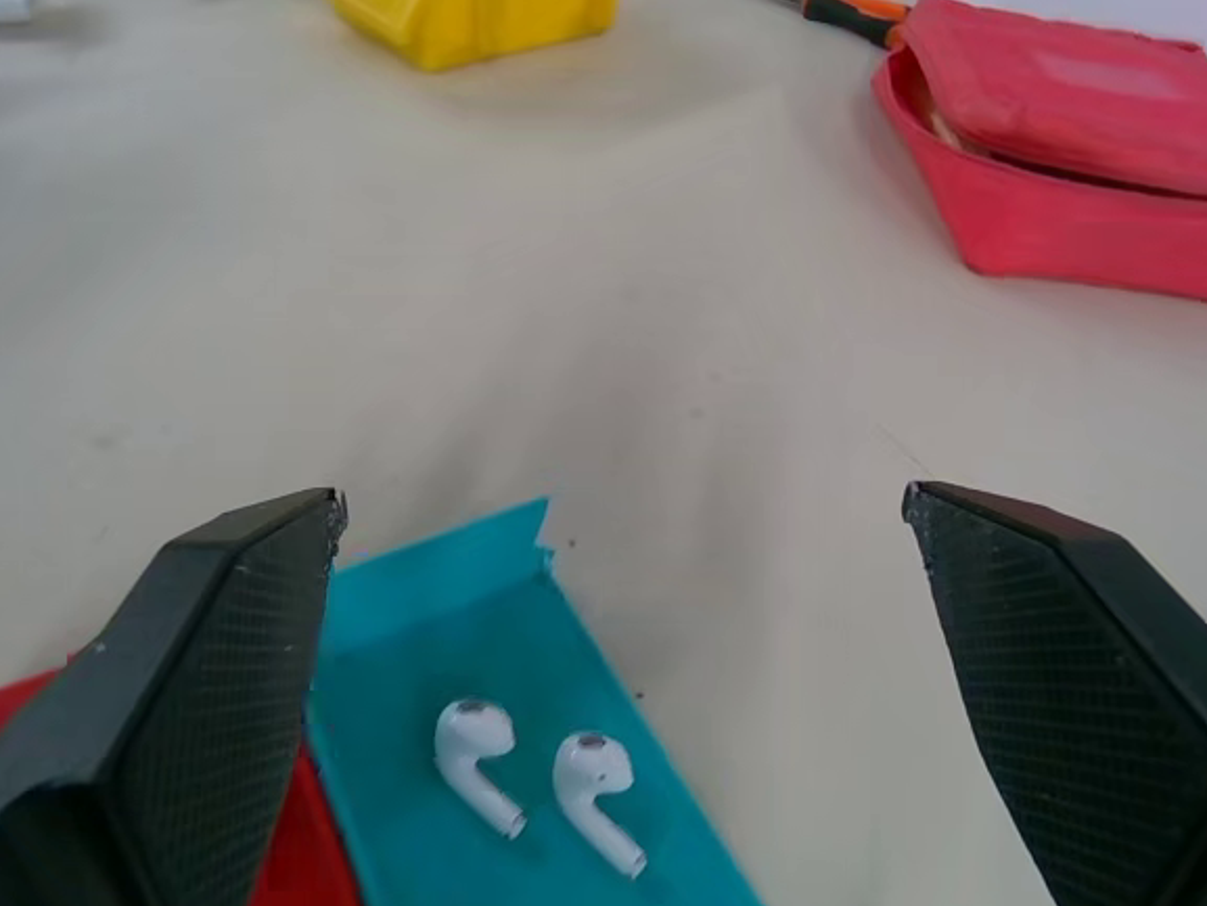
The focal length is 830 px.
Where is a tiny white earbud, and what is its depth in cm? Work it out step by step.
Position in the image: (473, 729)
Endpoints: (467, 698), (484, 816)
Size in the image = √((484 - 467)² + (816 - 698)²) = 119 px
Physical size ≈ 2.6 cm
Depth = focal length · physical size / size in the image = 830 · 2.6 / 119 = 18.1 cm
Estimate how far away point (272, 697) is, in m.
0.079
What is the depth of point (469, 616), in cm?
22.3
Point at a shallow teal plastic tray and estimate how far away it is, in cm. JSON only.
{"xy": [461, 614], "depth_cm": 22.3}
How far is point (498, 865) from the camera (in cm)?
18.1
